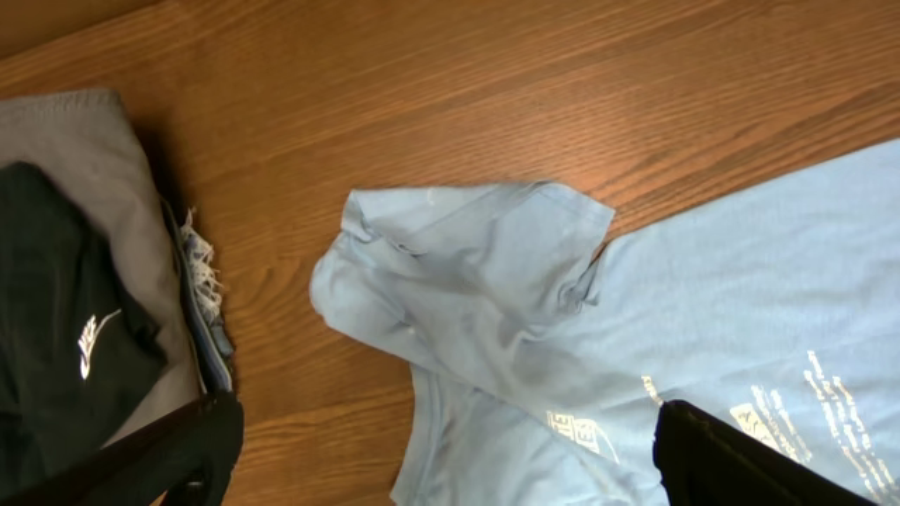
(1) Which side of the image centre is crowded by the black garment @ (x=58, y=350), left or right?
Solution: Left.
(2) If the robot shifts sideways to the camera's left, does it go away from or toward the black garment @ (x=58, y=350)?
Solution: Toward.
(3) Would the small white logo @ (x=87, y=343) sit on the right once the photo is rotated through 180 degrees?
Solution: Yes.
